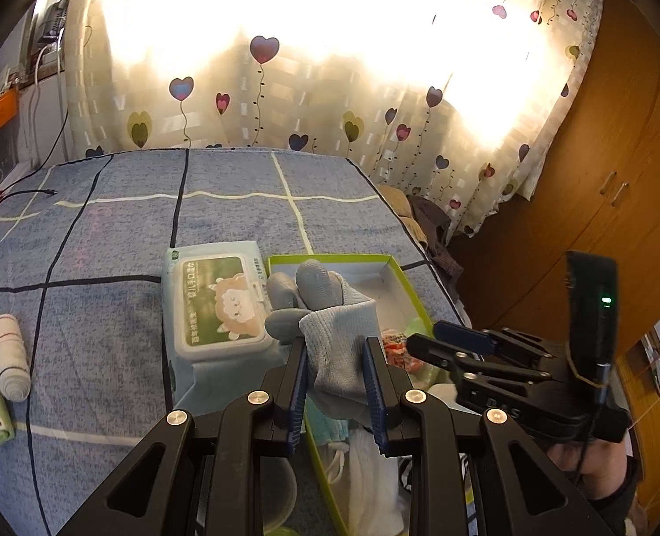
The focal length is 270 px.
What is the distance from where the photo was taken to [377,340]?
0.379 feet

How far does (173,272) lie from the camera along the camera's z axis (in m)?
0.188

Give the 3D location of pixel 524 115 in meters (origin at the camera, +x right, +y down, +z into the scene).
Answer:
(0.592, -0.477, 0.571)

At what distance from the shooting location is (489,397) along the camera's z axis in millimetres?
114

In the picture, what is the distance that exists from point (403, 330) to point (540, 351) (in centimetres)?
15.6

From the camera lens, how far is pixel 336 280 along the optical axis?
0.447ft

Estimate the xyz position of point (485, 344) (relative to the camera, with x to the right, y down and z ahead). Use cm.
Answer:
(12.9, 6.3, 19.1)

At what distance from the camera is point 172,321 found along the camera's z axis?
0.157m

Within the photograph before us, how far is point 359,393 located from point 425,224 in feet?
2.588

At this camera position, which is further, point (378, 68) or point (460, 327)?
point (378, 68)

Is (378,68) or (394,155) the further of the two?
(394,155)

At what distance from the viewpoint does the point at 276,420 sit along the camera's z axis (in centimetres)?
7.1

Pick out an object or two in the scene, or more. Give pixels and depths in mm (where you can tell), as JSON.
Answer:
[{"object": "rolled white cloth", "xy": [9, 356]}, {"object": "shallow green-rimmed cardboard box", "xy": [335, 258], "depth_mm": 297}, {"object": "grey work glove", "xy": [330, 315], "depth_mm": 116}, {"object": "bed", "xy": [114, 245], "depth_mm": 244}]

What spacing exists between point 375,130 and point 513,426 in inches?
25.54

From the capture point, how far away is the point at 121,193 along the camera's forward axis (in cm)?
30.2

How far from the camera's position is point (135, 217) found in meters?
0.283

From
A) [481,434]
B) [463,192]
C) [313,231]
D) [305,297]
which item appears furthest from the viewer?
[463,192]

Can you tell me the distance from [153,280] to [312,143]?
0.487 meters
